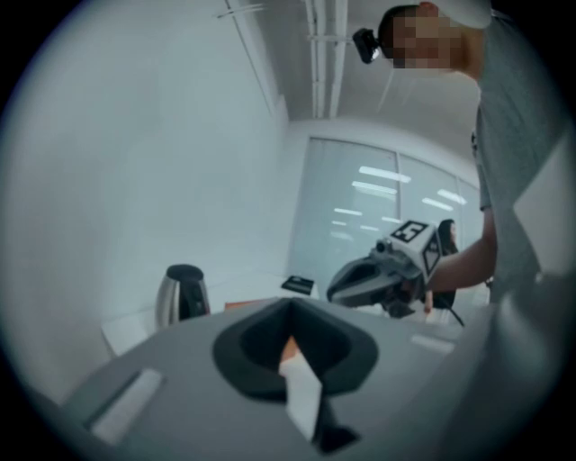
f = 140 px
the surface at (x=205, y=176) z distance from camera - 0.52 m.
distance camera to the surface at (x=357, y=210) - 1.26 m.
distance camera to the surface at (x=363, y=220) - 1.24 m.
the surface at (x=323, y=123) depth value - 1.41 m.
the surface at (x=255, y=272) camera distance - 1.19 m.
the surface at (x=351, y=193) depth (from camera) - 1.28 m.
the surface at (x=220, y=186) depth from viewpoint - 0.64 m.
